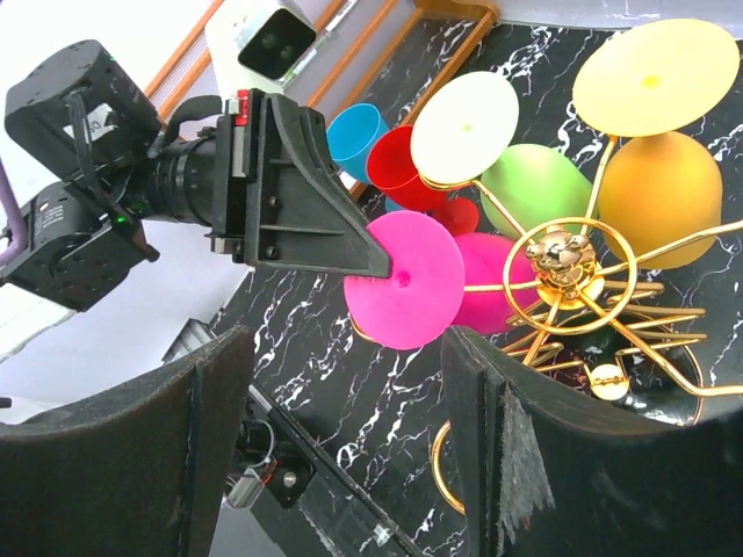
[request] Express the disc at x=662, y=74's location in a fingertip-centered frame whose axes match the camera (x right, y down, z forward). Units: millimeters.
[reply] [155, -122, 79]
